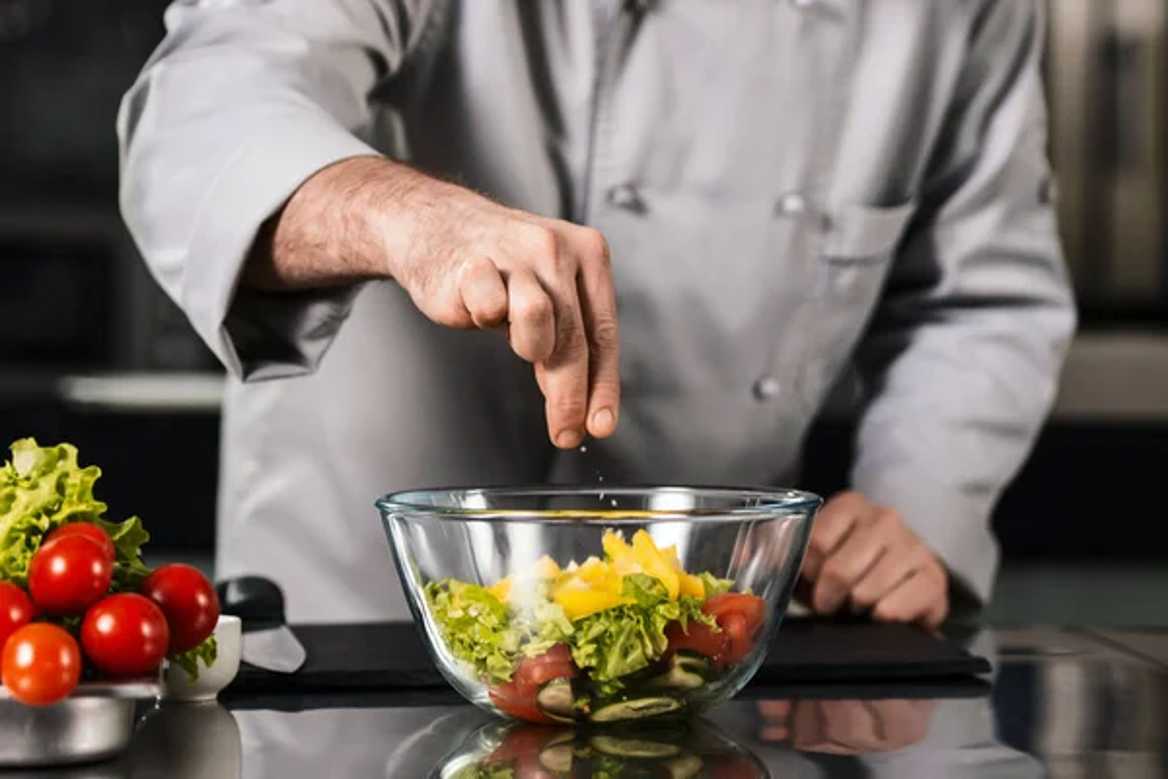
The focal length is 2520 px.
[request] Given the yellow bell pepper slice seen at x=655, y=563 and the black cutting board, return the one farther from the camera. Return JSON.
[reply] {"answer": "black cutting board"}
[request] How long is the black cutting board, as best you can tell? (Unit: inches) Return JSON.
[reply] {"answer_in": 16.0}
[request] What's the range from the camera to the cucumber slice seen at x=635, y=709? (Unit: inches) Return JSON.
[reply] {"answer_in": 46.5}
